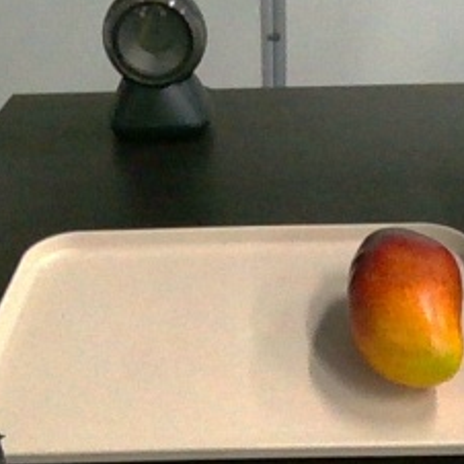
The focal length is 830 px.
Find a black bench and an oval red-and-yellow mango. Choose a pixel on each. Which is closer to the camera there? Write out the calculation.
Black bench: at (243, 152), depth ≈ 73.2 cm
Oval red-and-yellow mango: at (409, 302), depth ≈ 42.4 cm
Comparison: 42.4 < 73.2
Answer: oval red-and-yellow mango
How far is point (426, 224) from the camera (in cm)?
58.2
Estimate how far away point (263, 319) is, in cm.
50.5
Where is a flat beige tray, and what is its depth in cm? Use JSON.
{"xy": [142, 343], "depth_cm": 49.0}
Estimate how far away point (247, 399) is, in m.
0.443
